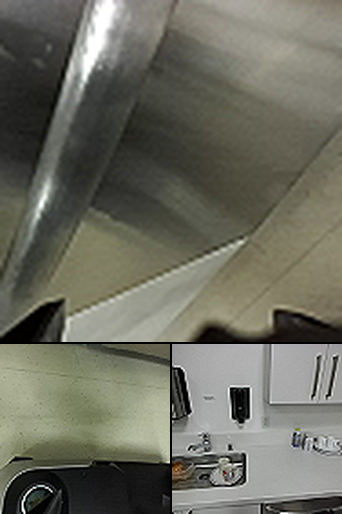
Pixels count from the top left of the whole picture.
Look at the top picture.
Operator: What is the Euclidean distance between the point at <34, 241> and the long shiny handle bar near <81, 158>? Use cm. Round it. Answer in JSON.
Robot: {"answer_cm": 5}
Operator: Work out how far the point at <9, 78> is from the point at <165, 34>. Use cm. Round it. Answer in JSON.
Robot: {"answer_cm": 9}
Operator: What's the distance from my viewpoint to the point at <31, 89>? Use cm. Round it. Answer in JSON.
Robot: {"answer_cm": 17}
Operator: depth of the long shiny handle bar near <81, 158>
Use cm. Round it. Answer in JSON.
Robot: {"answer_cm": 16}
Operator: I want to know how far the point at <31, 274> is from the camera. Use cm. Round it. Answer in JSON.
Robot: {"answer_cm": 17}
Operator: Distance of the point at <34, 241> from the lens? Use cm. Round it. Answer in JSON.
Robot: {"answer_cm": 17}
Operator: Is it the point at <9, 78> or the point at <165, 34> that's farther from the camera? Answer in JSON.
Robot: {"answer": "point at <165, 34>"}
